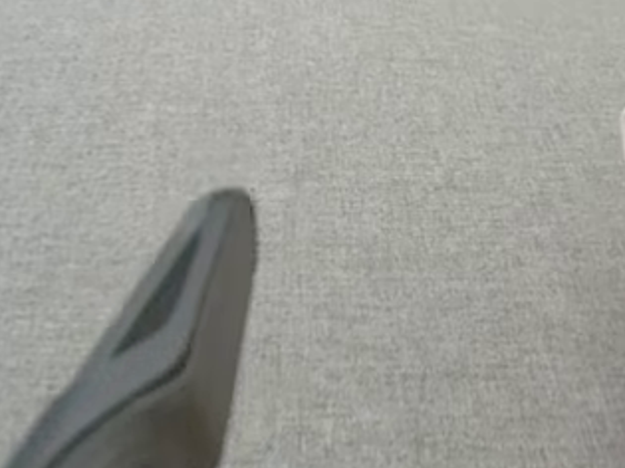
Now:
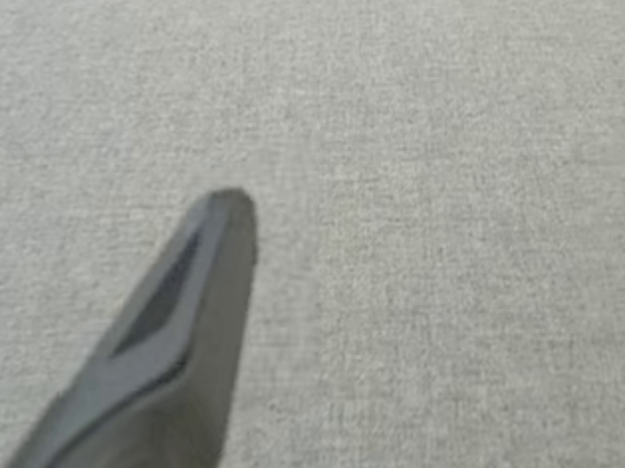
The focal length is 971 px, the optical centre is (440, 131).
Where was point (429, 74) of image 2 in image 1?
[307, 93]
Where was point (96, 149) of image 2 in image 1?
out of view
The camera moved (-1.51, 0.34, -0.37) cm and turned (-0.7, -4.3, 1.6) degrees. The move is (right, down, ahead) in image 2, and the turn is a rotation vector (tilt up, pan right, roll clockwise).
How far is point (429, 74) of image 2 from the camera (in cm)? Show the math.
In image 1: (307, 93)
Lens distortion: small
Corrected for the turn = (307, 93) rotated by (0.7, 4.3, -1.6) degrees = (379, 84)
Disparity in x = 379 − 429 = -50 px
Pixels from centre = 379 − 440 = -61 px
Depth = (focal length × move right − pixels from centre × move ahead) / disparity = (971 × (-1.51) − (-61) × (-0.37)) / (-50) = (-1466.21 − 22.57) / (-50) = -1488.78 / (-50) = 29.8 cm
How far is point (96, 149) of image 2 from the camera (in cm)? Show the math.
In image 1: out of view, so can't triangulate
Depth ≈ 26.5 cm
